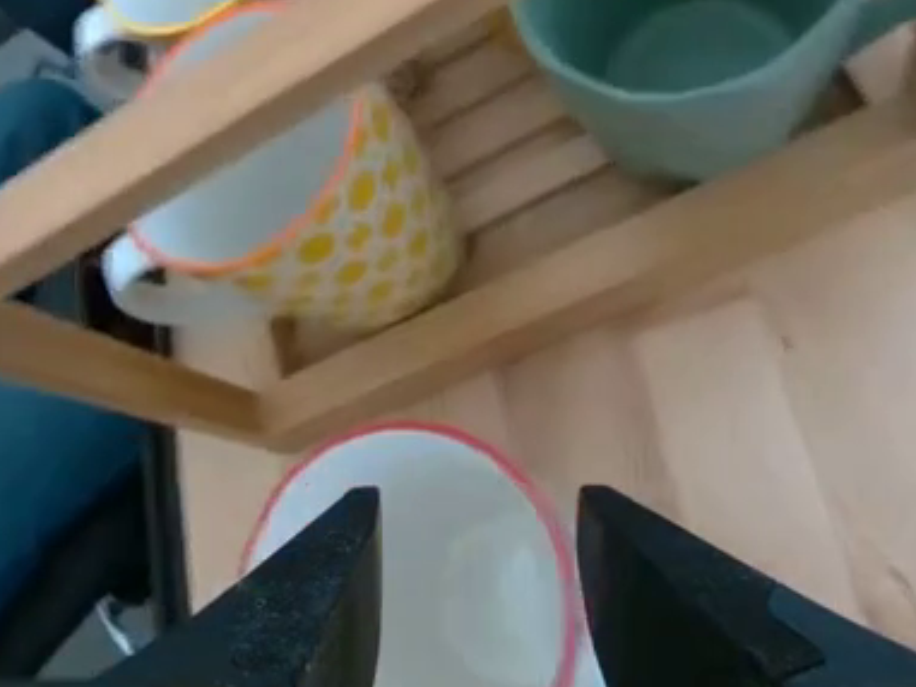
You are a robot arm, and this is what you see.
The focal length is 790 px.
What's the lateral misalignment of the green mug located at x=691, y=39 relative to the jaws? Tell me briefly. Should be 84 mm right.
Self-check: in my camera frame, up or down to aim at the green mug located at x=691, y=39? Tell me briefly. Go up to aim at the green mug located at x=691, y=39.
Advance the TCP 100 mm along its approach direction: would it remain short of the green mug located at x=691, y=39? (Y/N) Y.
